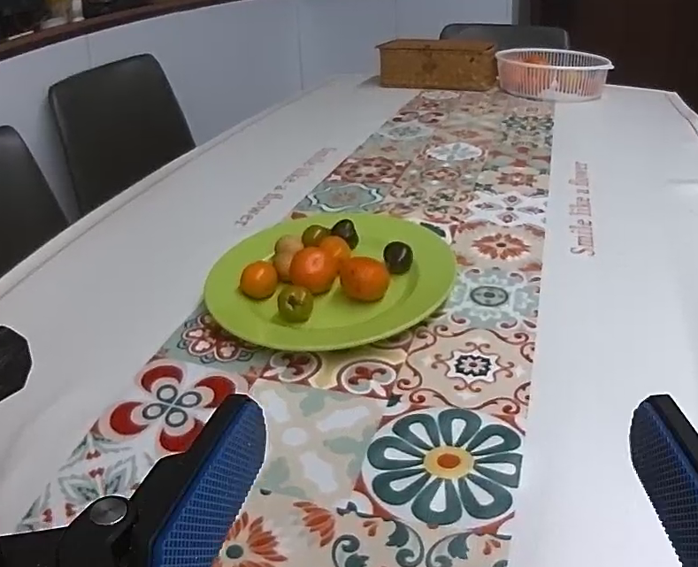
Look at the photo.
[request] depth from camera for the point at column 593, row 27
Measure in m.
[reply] Approximately 2.060 m.
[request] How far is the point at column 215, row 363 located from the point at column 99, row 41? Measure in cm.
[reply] Approximately 112.2 cm.
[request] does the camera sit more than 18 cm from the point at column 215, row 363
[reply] Yep.
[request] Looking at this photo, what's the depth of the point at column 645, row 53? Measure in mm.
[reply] Approximately 2020 mm.
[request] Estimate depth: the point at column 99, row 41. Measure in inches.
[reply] Approximately 45.6 in.
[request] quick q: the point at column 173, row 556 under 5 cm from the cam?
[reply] Nope.
